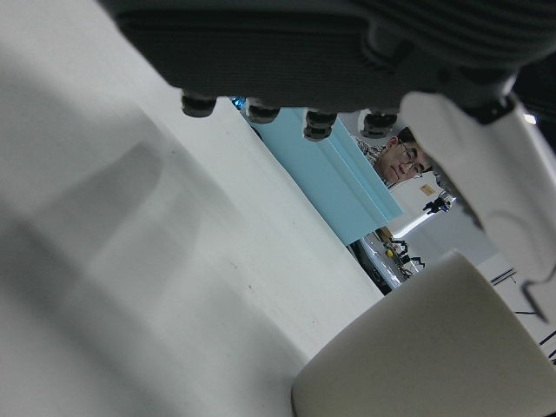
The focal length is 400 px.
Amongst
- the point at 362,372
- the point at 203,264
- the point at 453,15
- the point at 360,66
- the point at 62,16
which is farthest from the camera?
the point at 62,16

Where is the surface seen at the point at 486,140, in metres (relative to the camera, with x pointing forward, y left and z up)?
(0.128, -0.066, 0.021)

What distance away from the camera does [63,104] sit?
0.190 metres

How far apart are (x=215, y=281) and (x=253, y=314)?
0.104 feet

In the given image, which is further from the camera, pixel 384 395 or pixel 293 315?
pixel 293 315

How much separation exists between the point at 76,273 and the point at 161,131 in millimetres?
168

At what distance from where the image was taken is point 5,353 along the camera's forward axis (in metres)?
0.097

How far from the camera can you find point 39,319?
0.110m

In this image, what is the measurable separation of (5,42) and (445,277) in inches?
8.83

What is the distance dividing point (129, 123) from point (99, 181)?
0.078 meters

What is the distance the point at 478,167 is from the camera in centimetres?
13.3

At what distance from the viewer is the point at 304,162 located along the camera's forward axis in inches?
26.50

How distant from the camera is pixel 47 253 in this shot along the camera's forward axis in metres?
0.127

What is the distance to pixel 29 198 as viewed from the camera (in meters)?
0.134

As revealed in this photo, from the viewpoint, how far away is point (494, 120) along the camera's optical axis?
12.5cm

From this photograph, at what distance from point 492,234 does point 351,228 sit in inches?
22.72

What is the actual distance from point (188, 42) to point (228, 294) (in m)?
0.148

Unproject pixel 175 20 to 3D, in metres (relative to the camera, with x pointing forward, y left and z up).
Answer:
(0.092, 0.024, 0.043)

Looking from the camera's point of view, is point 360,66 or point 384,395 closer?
point 360,66

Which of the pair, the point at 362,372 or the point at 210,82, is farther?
the point at 362,372

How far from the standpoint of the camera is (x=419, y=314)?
0.177 m

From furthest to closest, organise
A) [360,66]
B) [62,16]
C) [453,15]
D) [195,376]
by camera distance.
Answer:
[62,16], [195,376], [360,66], [453,15]

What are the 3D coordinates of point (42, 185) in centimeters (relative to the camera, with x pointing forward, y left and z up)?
(14.3, 8.5, 0.8)
